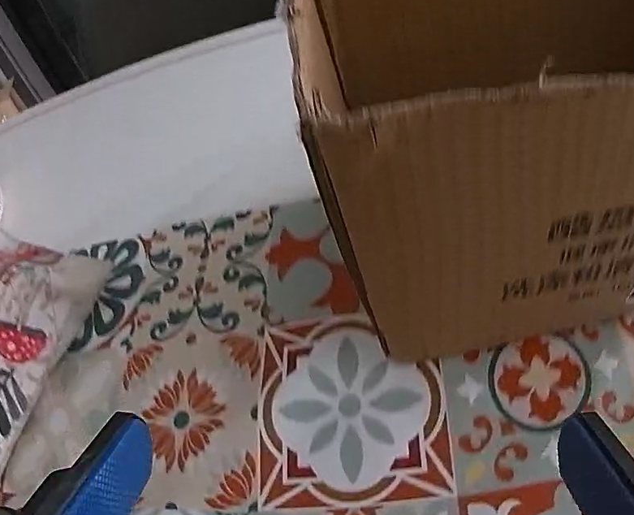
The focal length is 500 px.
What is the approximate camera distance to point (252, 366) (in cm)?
26.2

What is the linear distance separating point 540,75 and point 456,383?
184 millimetres

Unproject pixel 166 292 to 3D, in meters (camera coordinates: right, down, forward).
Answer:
(-0.098, 0.022, 0.313)

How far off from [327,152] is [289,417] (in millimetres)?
154

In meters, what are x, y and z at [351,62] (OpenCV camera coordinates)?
(0.017, -0.106, 0.258)

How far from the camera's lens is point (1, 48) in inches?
51.85

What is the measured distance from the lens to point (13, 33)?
1.349m

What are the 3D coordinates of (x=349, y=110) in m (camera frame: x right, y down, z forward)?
(0.018, -0.086, 0.283)

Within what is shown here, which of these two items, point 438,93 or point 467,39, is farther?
point 438,93

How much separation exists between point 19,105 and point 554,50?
177.2 cm

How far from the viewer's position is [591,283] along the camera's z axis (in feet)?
0.604

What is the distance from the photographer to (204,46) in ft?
1.728

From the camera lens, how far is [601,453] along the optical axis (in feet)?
0.274

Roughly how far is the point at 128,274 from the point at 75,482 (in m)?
0.267

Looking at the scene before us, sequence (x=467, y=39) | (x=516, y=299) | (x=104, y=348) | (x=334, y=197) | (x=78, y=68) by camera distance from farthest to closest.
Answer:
(x=78, y=68), (x=104, y=348), (x=467, y=39), (x=516, y=299), (x=334, y=197)

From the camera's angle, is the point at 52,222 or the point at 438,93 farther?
the point at 52,222

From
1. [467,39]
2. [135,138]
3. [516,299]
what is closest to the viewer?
[516,299]

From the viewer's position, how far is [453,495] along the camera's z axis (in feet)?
0.638

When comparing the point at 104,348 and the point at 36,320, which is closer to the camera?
the point at 36,320

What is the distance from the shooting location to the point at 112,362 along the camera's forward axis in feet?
0.954

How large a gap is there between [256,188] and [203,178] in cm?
5.3

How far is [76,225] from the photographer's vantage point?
0.389 m

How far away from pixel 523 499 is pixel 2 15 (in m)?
1.840
